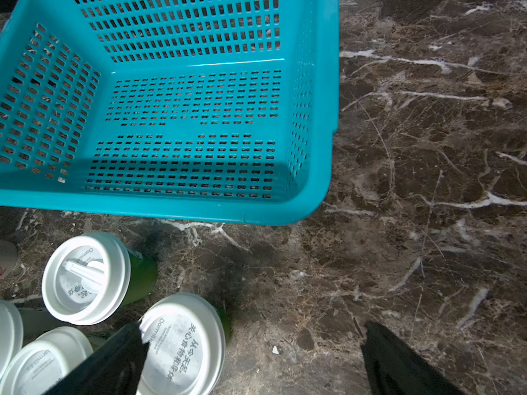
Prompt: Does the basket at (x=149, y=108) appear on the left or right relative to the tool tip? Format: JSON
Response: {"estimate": "left"}

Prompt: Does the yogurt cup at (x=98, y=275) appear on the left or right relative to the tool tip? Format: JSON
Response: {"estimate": "left"}

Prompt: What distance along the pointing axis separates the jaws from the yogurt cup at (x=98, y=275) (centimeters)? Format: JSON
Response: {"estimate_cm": 8}

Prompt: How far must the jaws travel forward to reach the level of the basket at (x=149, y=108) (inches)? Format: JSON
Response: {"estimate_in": 11}

